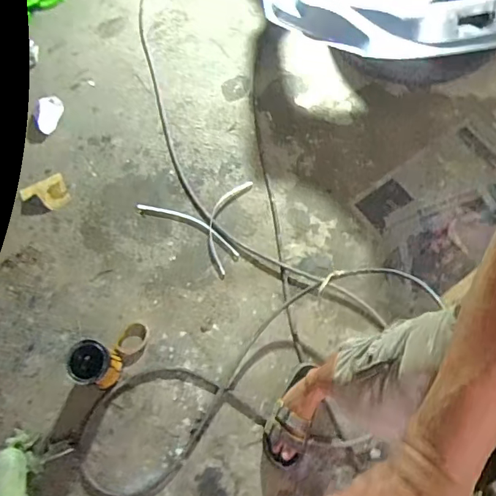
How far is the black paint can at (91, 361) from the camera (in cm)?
122.7
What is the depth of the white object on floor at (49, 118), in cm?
155.8
